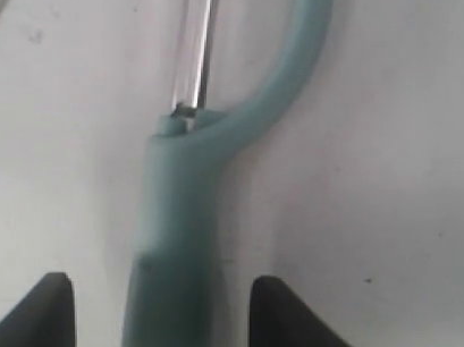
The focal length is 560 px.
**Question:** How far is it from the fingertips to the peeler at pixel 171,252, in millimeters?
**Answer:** 16 millimeters.

